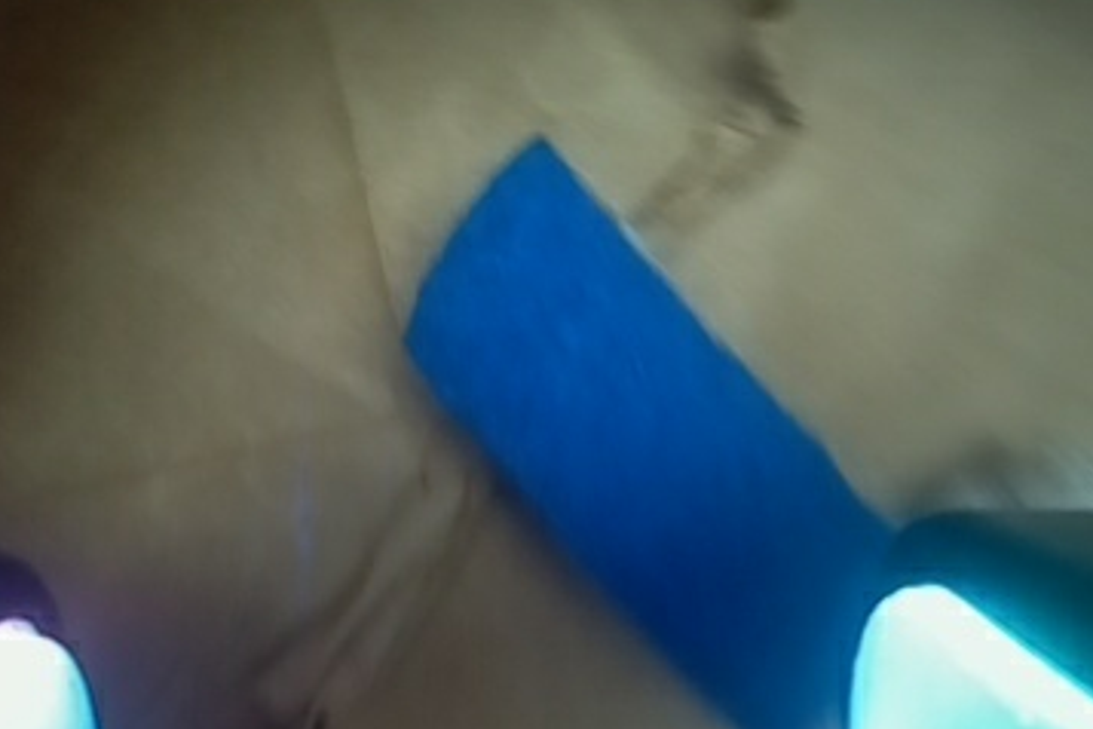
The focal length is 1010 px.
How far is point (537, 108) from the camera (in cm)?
12.7
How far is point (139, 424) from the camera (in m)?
0.13
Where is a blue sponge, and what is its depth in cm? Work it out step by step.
Position in the image: (665, 470)
Endpoints: (559, 544), (748, 374)
Apparent size = sqrt((748 - 559)**2 + (544 - 374)**2) = 254 px
Real size ~ 2.6 cm
Distance = focal length * real size / apparent size = 1010 * 2.6 / 254 = 10.3 cm
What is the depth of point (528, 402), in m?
0.10
